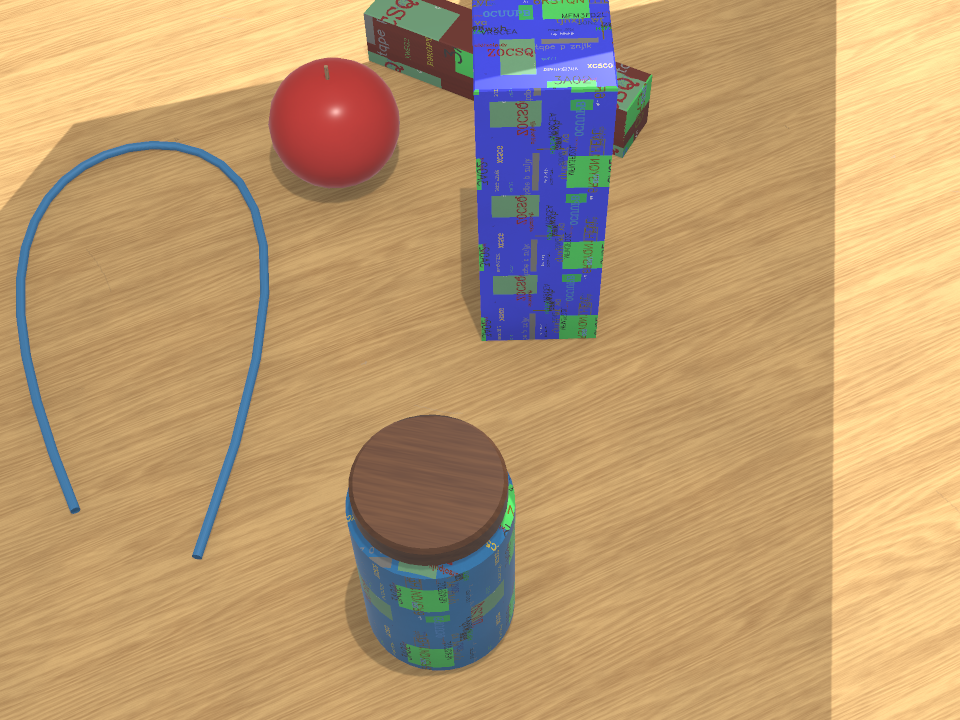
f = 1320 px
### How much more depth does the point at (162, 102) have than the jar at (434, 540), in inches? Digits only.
13.7

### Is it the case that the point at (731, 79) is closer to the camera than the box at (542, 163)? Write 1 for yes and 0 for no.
0

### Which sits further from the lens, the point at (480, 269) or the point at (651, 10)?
point at (651, 10)

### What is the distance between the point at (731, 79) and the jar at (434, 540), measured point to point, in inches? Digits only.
19.1

